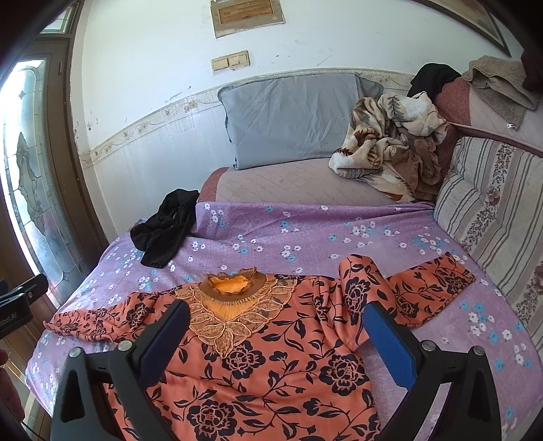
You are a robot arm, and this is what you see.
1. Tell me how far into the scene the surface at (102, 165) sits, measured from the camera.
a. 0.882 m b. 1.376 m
a
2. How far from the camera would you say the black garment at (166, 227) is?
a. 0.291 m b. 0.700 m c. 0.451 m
b
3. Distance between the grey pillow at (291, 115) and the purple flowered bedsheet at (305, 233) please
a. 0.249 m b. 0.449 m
b
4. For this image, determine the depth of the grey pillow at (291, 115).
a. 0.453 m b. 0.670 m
b
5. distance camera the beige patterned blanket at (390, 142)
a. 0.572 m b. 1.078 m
a
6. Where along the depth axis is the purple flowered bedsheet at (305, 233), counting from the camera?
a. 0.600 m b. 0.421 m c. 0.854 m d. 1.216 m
a
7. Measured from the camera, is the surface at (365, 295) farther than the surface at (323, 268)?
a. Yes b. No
b
